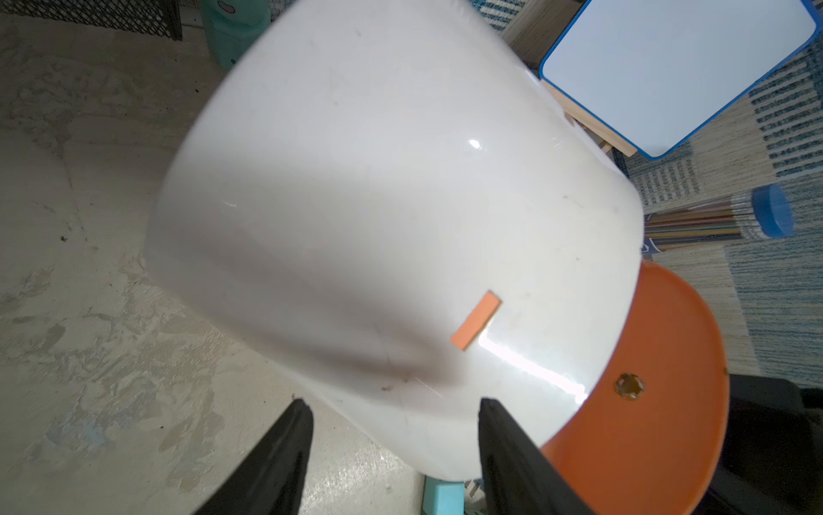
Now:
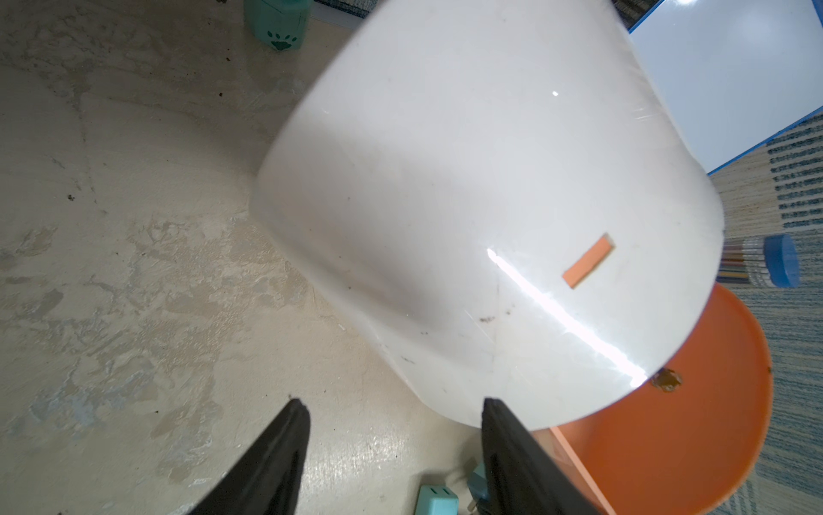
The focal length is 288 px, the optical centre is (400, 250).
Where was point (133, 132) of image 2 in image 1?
[114, 171]
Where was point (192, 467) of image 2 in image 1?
[200, 475]
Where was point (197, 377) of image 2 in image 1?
[196, 391]
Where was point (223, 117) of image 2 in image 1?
hidden
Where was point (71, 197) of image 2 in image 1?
[63, 238]
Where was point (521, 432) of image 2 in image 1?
on the gripper
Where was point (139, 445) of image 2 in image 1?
[149, 459]
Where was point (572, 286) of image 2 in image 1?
moved
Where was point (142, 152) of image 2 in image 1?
[125, 188]
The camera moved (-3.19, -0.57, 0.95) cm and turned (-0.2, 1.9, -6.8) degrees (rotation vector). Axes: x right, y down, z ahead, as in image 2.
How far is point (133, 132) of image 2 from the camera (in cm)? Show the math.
In image 1: (114, 171)
Lens distortion: small
With the camera's turn undone = (114, 171) rotated by (0.2, -1.9, 6.8) degrees = (106, 132)
Parallax in x = 106 - 133 = -27 px
Pixels from centre = 106 - 400 = -294 px
Depth = (focal length · move right - pixels from centre · move ahead) / parallax = (288 · (-3.19) - (-294) · 0.95) / (-27) = (-918.72 - (-279.3)) / (-27) = -639.42 / (-27) = 23.7 cm
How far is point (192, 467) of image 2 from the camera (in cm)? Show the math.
In image 1: (200, 475)
Lens distortion: small, but non-square pixels can throw off triangulation
Depth ≈ 23.1 cm
